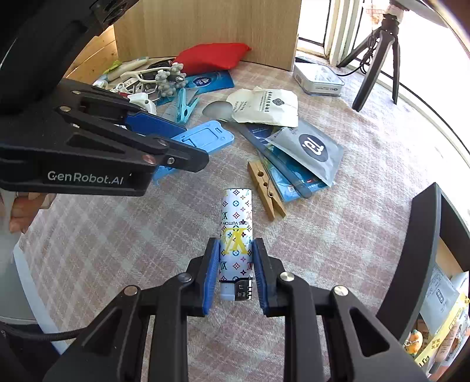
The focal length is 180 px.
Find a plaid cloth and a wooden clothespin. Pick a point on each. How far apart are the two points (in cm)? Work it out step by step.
Plaid cloth: at (87, 247), depth ≈ 15.3 cm
Wooden clothespin: at (266, 190), depth ≈ 15.4 cm
Gap across the image ≈ 21.0 cm
Depth gap = 15.4 − 15.3 = 0.1 cm
Straight-line distance = √(gap across the image² + depth gap²) = √(21.0² + 0.1²) = 21.0 cm
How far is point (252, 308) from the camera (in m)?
0.12
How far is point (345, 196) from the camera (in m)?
0.16
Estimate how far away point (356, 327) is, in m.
0.05
